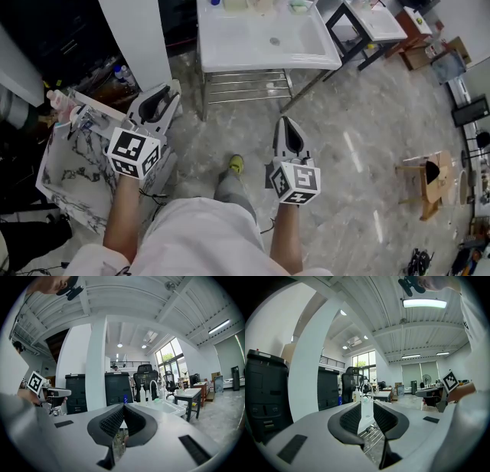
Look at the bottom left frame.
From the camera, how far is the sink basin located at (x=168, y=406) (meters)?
0.55

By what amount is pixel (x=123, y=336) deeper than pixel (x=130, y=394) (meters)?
4.83

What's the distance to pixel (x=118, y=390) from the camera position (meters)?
1.02

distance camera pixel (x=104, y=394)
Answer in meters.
0.85

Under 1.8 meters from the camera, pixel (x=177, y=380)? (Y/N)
N.

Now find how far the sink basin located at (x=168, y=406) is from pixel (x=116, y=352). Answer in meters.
7.41

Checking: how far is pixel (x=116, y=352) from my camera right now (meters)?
7.09

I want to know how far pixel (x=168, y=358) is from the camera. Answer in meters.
5.15

